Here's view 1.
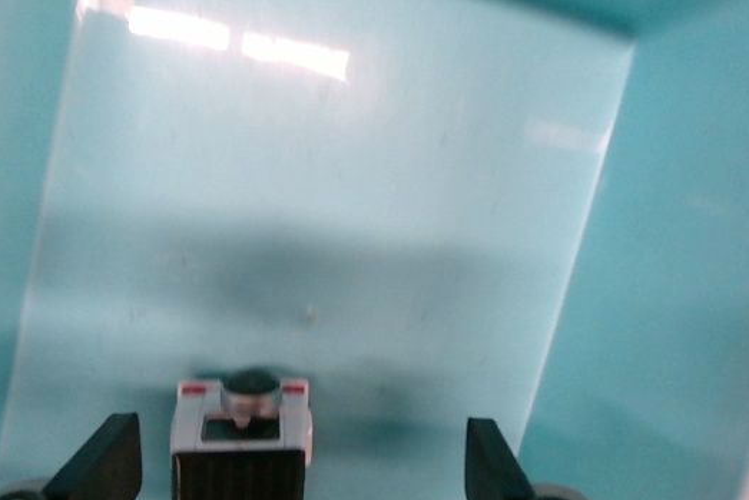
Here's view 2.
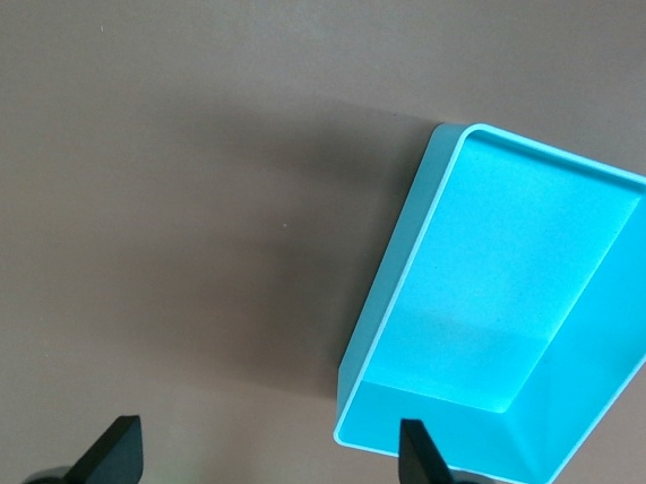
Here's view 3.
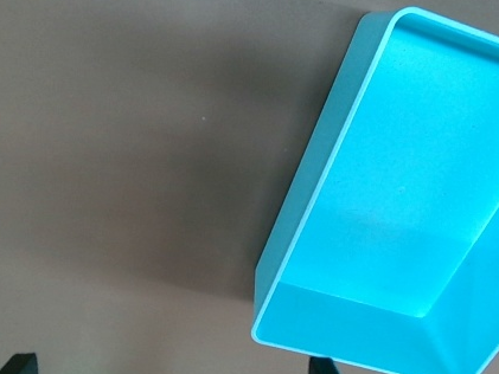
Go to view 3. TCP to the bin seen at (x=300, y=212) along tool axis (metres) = 0.239
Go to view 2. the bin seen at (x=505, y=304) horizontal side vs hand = right
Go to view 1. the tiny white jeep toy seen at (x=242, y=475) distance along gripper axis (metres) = 0.014
